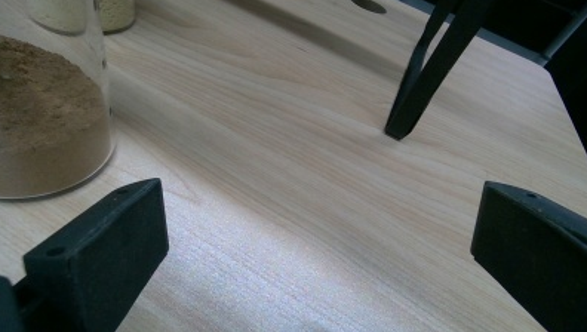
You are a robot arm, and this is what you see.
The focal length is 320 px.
Along the viewing direction, how far away is point (304, 191)?
1: 10 centimetres 2: 16 centimetres
2

Taking depth into account, what's the distance between point (273, 103) and point (22, 74)?
1: 19 centimetres 2: 9 centimetres 3: 13 centimetres
3

Compute the depth of point (479, 25) in camera coordinates.
1: 4 centimetres 2: 8 centimetres 3: 16 centimetres
3

Depth comparison between point (273, 103) and point (12, 65): which is farther?
1: point (273, 103) 2: point (12, 65)
1

So how far away from us is point (188, 187) in this picture?
1: 26 centimetres 2: 14 centimetres
2

Which is further off, point (295, 12) or point (22, 74)?
1: point (295, 12) 2: point (22, 74)
1

